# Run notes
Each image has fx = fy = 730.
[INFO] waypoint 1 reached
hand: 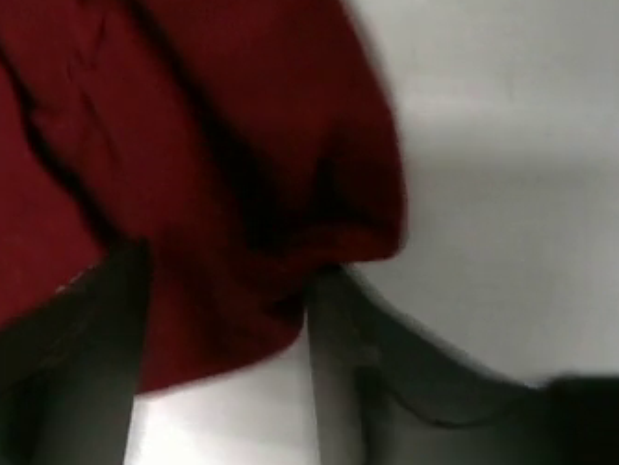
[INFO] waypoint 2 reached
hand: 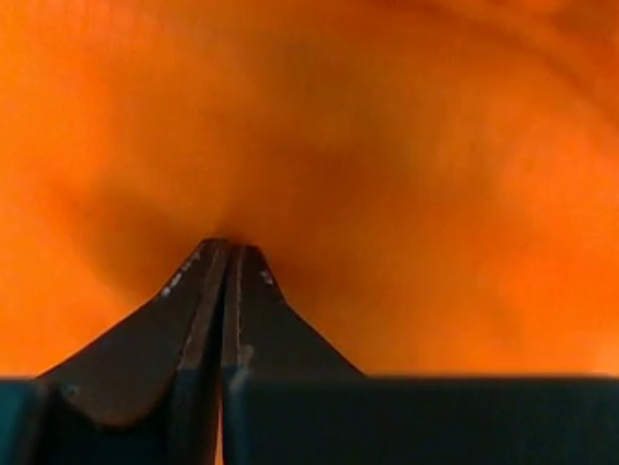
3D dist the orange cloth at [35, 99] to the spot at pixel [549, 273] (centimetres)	10.6
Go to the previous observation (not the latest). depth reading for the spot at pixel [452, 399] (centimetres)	7.5
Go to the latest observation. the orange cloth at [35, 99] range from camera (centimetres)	13.6
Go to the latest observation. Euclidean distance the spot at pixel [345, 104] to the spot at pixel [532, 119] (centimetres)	3.4
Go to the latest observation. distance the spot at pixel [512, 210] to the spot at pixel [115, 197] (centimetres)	7.7
